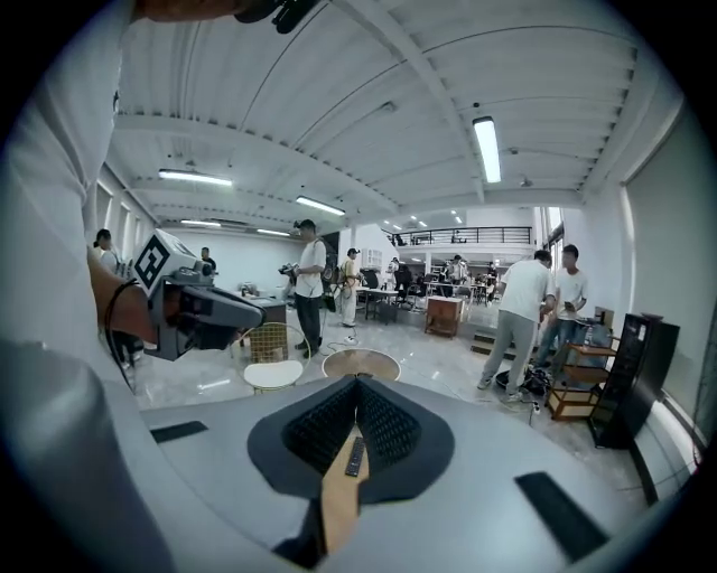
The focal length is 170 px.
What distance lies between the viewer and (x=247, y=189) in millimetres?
2884

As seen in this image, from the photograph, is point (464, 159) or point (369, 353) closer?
point (369, 353)

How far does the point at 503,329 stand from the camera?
4.358ft

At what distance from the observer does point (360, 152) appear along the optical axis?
6.707 ft

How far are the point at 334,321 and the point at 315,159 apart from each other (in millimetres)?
3341

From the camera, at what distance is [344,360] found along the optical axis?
1.484 m

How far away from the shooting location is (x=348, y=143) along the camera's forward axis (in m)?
1.860

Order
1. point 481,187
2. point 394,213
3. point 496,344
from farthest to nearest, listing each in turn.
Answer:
point 394,213 → point 481,187 → point 496,344

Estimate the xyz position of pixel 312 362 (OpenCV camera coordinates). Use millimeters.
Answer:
(-636, 957, 2130)

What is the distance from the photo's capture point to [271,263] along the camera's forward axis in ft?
18.277

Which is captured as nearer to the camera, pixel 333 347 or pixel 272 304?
pixel 272 304

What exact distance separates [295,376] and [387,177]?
3.215m

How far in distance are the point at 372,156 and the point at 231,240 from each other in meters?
5.115

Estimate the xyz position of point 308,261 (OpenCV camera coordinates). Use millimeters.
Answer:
(-625, -354, 2018)

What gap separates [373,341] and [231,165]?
3.869 m

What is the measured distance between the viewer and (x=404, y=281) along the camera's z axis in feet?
14.952

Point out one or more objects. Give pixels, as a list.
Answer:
- remote (353, 457)

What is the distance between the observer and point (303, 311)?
7.065 feet
